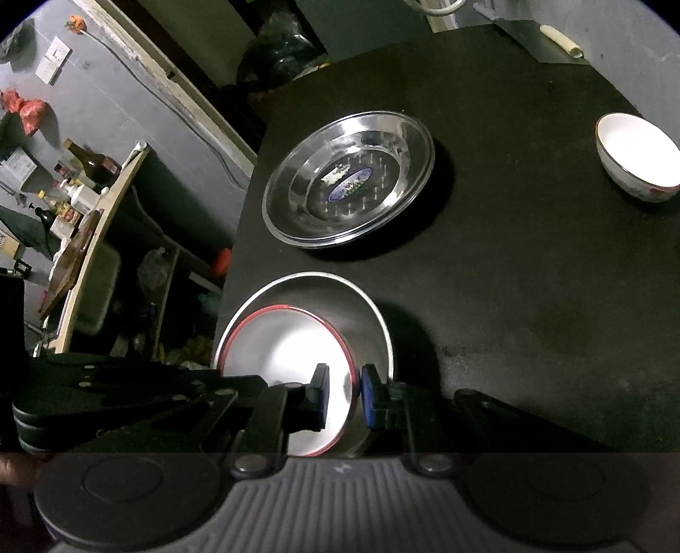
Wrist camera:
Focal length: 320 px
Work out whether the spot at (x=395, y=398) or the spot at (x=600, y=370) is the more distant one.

The spot at (x=600, y=370).

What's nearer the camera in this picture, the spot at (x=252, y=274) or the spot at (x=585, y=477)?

The spot at (x=585, y=477).

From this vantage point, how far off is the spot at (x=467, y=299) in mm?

Approx. 201 mm.

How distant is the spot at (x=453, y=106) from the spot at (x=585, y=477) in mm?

Approx. 349 mm.

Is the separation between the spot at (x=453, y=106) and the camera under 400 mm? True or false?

True.

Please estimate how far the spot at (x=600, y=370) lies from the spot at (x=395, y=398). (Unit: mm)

Approx. 147 mm.

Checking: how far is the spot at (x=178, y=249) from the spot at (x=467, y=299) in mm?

Approx. 1213 mm.

